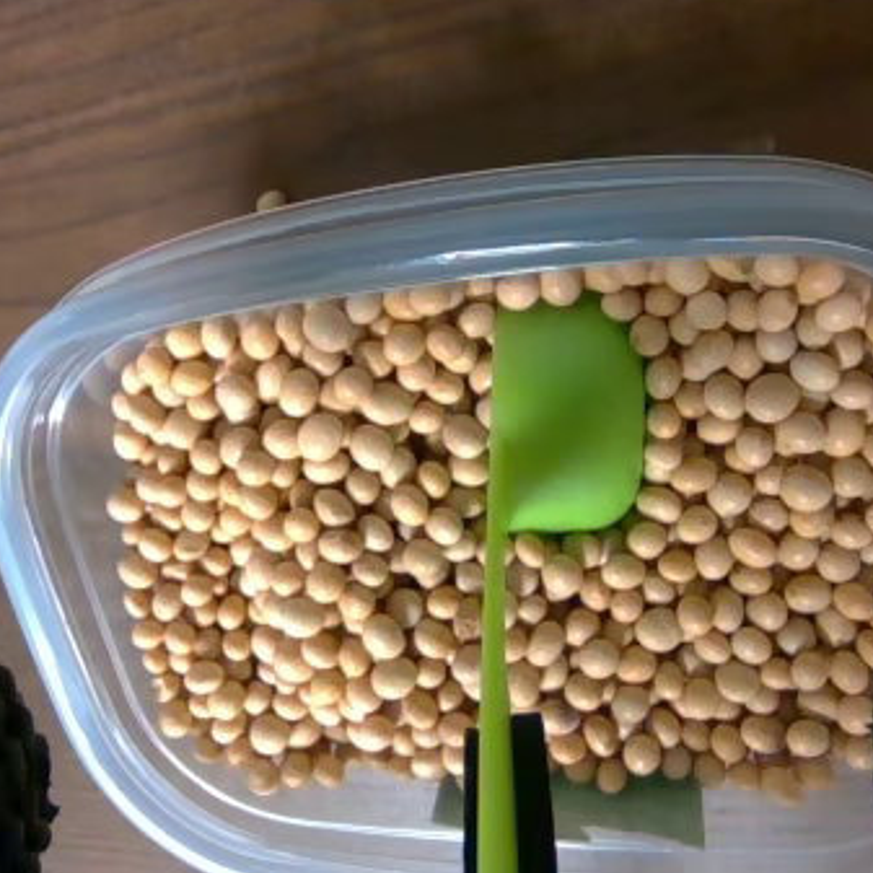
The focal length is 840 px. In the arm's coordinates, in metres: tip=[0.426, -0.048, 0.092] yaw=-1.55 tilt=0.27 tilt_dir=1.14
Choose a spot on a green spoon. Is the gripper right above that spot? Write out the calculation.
Green spoon: at (566, 467)
Spot straight below the gripper: (502, 540)
Offset right in the picture ≈ 0.010 m
Offset up in the picture ≈ 0.015 m
Picture right, in the arm's axes = (cos(yaw), sin(yaw)) = (cos(-1.55), sin(-1.55)) = (0.021, -1.000)
Picture up, in the arm's axes = (-sin(yaw), cos(yaw)) = (1.000, 0.021)
Move = offset right · picture right + offset up · picture up = 0.010 · (0.021, -1.000) + 0.015 · (1.000, 0.021) = (0.015, -0.010) m
New position = tip + move = (0.426, -0.048) + (0.015, -0.010) = (0.441, -0.058) m
Distance to move = √(0.015² + (-0.010)²) = 0.018 m
Lined up (within 0.02 m)? 0.018 < 0.02, so yes
